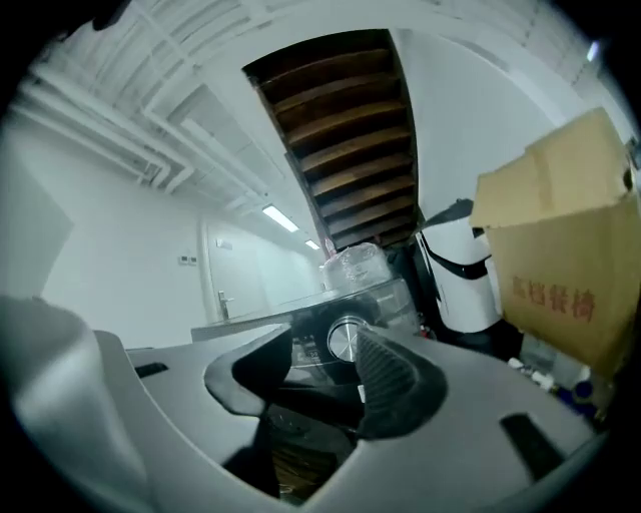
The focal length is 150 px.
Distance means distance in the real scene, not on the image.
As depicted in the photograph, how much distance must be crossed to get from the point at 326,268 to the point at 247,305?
1.402m

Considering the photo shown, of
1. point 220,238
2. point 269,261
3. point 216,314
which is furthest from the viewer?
point 269,261

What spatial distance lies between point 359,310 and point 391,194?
6.106ft

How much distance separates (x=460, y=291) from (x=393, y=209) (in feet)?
4.187

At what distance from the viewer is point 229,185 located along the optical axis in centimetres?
175.6

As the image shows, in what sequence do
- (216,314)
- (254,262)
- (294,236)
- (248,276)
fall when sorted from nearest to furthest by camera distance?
(216,314)
(248,276)
(254,262)
(294,236)

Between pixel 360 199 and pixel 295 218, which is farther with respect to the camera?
pixel 295 218

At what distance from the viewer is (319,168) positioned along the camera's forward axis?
134.0cm

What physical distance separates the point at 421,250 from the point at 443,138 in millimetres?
1024

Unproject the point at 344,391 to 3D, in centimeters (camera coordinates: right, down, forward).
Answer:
(3.4, 21.0, 18.2)

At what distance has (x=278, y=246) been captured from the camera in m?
3.495

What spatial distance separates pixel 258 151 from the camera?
154.1 cm

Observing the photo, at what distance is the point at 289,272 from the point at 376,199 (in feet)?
8.550

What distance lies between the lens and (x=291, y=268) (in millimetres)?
3772

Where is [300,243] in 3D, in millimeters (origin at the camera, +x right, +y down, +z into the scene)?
(-631, -307, 4607)

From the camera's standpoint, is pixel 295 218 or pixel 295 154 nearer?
pixel 295 154

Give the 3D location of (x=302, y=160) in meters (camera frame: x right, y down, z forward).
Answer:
(-0.176, -0.886, 1.299)

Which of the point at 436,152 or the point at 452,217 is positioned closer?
the point at 452,217

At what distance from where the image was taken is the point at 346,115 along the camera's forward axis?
1.028 meters

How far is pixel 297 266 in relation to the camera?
422.9 centimetres

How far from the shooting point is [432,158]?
3.811ft

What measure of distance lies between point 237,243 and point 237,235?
15.2 centimetres

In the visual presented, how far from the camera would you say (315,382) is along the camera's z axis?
0.198 metres
